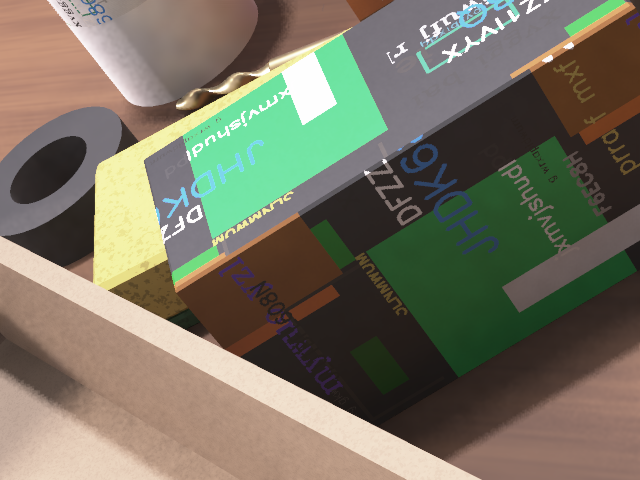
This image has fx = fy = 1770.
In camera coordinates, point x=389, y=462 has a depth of 0.340 meters.
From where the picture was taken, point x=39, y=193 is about 0.628 meters away.
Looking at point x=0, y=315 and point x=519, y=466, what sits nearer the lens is point x=519, y=466.
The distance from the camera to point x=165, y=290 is 0.526 meters.
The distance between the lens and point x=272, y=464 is 0.421 meters.
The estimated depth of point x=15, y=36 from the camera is 0.745 meters.
